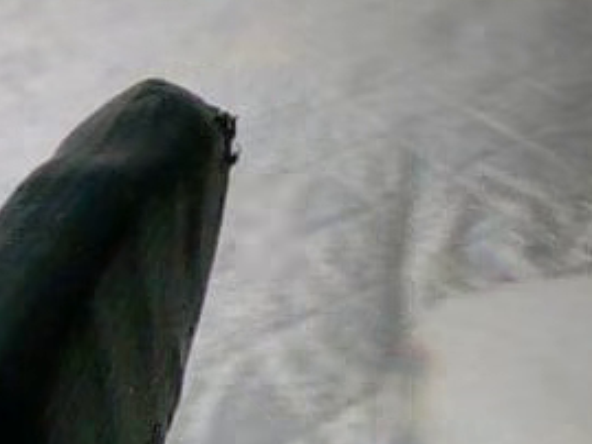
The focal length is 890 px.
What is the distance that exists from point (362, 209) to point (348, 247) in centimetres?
5.3

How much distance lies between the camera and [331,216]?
2.804ft

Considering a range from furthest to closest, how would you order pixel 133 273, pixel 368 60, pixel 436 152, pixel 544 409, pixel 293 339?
pixel 368 60
pixel 436 152
pixel 293 339
pixel 544 409
pixel 133 273

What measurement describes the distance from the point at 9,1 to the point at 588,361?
1.089m

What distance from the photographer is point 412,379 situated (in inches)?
22.21

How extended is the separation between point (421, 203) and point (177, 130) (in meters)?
0.775

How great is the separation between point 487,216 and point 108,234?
777mm

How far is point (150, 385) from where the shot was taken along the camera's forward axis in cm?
8.8

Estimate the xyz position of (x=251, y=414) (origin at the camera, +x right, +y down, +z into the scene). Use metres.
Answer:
(-0.029, 0.134, 0.682)

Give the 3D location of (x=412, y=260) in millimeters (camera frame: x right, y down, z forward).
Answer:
(101, 33, 792)

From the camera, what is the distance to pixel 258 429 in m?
0.670

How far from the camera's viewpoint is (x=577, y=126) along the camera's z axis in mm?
924

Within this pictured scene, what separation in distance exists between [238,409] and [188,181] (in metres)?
0.612

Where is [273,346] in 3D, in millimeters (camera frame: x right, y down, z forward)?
(-15, 94, 732)

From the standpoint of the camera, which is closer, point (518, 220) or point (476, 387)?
point (476, 387)

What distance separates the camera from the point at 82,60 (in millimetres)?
1159

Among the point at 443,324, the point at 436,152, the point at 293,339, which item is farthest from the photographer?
the point at 436,152

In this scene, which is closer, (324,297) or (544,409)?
(544,409)

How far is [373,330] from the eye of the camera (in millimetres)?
733

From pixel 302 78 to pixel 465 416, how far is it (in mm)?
646

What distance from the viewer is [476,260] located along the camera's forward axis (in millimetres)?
782

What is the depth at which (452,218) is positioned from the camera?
83.2 centimetres

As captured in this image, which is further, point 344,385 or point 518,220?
point 518,220
